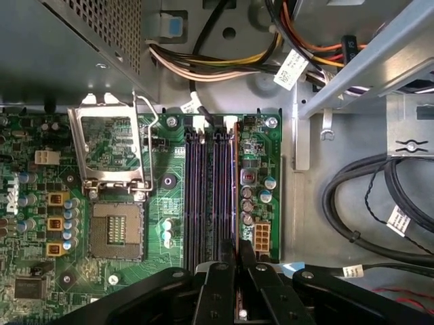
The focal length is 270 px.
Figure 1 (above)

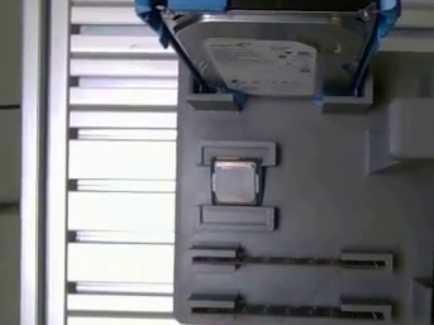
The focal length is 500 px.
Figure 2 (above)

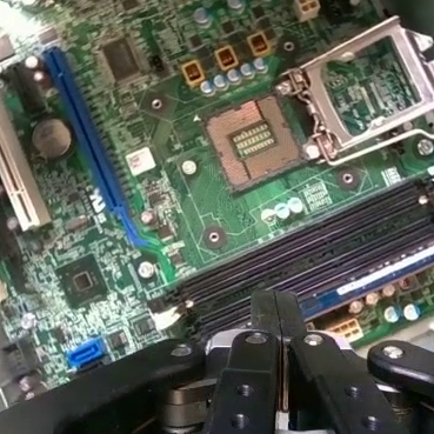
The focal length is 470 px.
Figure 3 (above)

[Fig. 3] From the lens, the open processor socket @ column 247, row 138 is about 24.1 cm away.
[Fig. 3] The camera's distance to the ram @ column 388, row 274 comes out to 20.9 cm.
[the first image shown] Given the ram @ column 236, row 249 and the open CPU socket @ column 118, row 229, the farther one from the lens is the open CPU socket.
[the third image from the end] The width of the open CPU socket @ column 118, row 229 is 3.9 cm.
